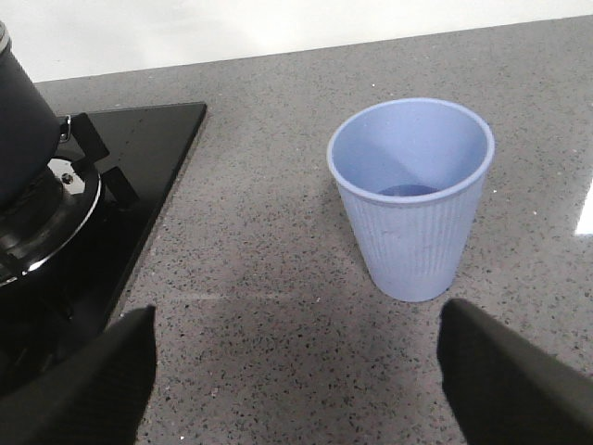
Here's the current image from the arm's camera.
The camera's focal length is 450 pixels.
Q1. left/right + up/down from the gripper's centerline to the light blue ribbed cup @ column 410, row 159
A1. right: 6.9 centimeters; up: 0.4 centimeters

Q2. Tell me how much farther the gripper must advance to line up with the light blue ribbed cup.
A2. approx. 17.1 centimeters

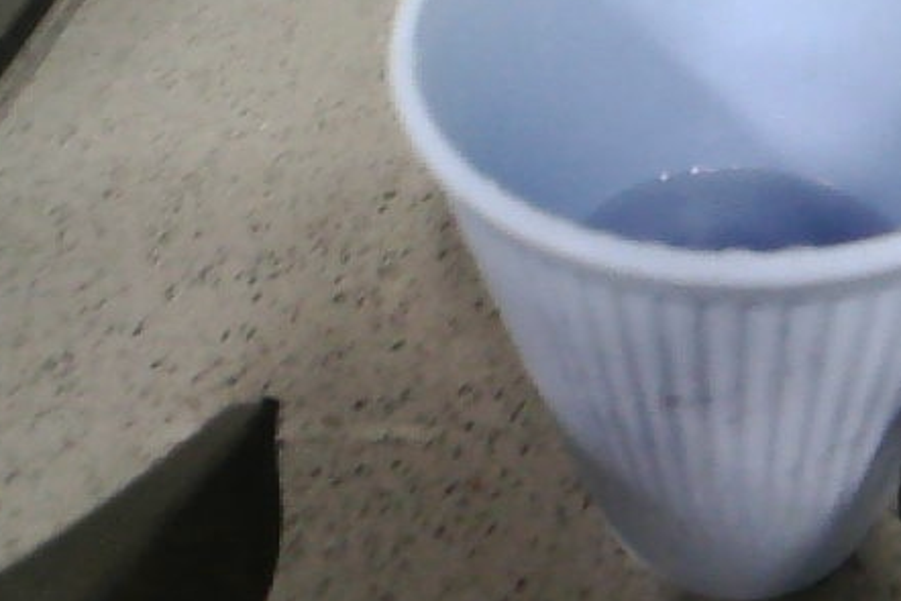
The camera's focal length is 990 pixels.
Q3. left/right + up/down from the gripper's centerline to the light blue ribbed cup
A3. right: 3.8 centimeters; up: 4.5 centimeters

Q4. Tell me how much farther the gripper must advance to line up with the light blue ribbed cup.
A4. approx. 4.8 centimeters

